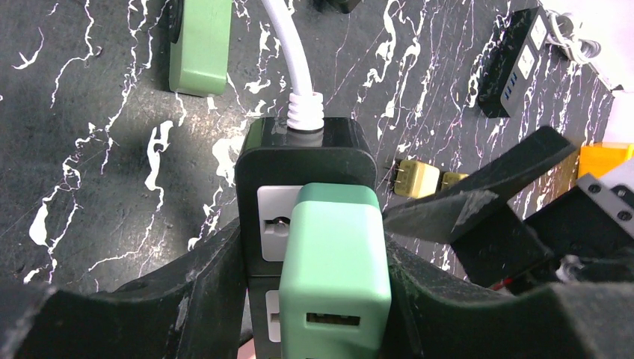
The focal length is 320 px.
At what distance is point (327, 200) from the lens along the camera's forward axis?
3.93 inches

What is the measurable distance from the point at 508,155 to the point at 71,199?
28.3 centimetres

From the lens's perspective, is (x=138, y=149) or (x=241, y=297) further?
(x=138, y=149)

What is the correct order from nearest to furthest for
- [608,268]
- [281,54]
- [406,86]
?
[608,268] < [281,54] < [406,86]

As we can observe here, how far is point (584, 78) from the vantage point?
62.8 cm

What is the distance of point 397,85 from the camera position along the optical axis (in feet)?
1.16

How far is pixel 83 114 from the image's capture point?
20.6 cm

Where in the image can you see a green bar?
[198,45]

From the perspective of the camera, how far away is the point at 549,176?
607 millimetres

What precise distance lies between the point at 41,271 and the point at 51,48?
0.14 m

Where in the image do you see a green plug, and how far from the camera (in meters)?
[335, 269], 0.081 meters

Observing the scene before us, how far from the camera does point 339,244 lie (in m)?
0.09

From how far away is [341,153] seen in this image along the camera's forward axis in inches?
4.07

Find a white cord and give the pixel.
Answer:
[288,45]

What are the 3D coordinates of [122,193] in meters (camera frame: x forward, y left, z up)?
(0.226, 0.133, -0.008)

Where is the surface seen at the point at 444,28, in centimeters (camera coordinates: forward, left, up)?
(38.2, -15.9, 18.4)

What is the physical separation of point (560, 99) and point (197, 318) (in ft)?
2.39

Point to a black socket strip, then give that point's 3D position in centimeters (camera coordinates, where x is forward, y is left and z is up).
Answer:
[306, 149], at (10.3, 0.1, 1.0)

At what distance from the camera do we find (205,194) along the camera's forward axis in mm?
258

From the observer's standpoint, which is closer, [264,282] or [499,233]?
[264,282]
